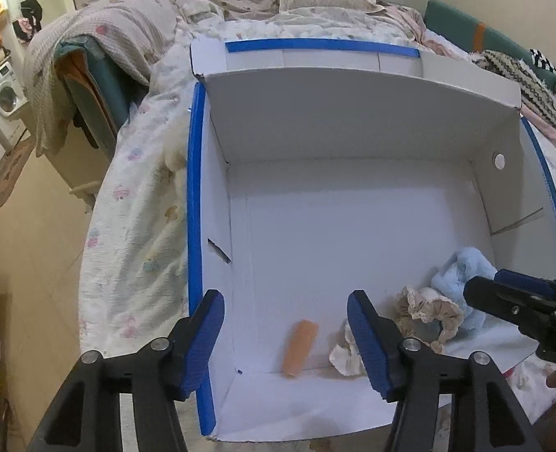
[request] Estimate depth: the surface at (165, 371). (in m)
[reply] 0.065m
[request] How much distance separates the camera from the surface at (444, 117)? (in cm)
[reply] 19.7cm
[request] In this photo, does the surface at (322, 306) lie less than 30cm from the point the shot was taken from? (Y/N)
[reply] Y
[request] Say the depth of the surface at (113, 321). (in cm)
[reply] 21.8cm
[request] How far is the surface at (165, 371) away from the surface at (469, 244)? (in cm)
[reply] 31.8cm
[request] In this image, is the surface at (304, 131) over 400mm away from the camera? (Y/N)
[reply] N
